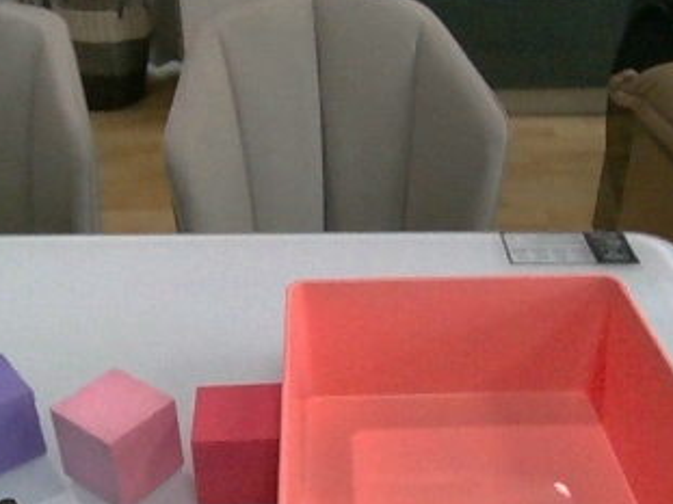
depth from camera for the point at (429,81)
Answer in centimeters. Just the number.

116.2

The point at (381,57) — depth? Answer in centimeters. Just the number.

116.1

I want to know how far the point at (72,409) is from the camera. Answer in centimeters. Just the number.

55.2

What's the depth of the point at (53,396) in this frame? Answer in centimeters. Just the number.

66.6

So how far away from us is the point at (349,451) in this picture? Answer in centimeters. Just the number.

60.1

